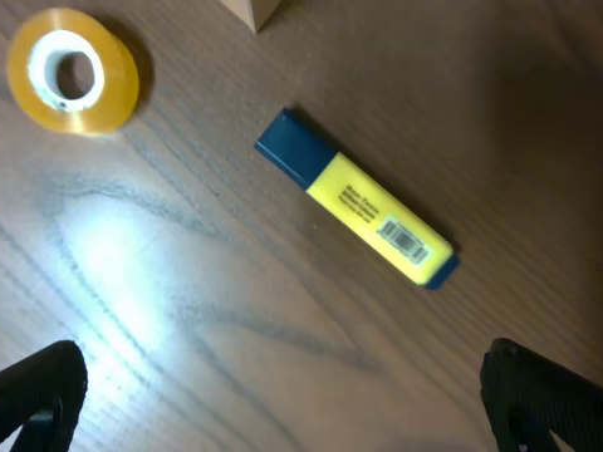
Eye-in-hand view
depth at the spot at (185,205):
208 millimetres
camera-to-spot at (349,240) distance:
214 millimetres
depth of the spot at (137,84):
198 millimetres
farther of the spot at (479,421) and the spot at (54,78):
the spot at (479,421)
point-to-point distance the spot at (32,261)–the spot at (137,84):
109 millimetres
the spot at (16,145) distance from lens:
200 millimetres
the spot at (32,261) depth from viewpoint:
208 millimetres
